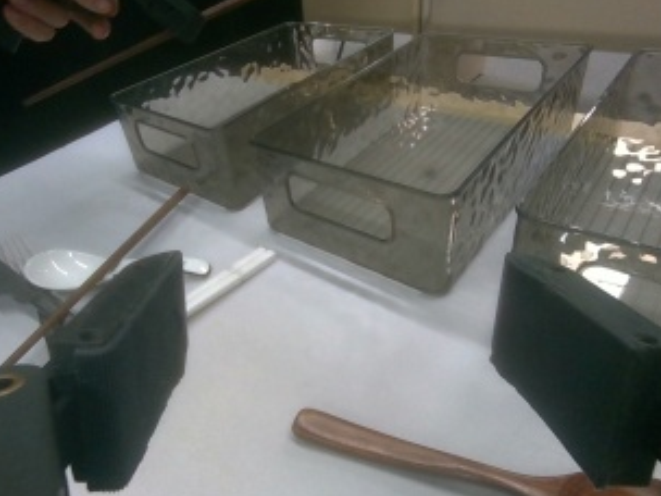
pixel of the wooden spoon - (446, 468)
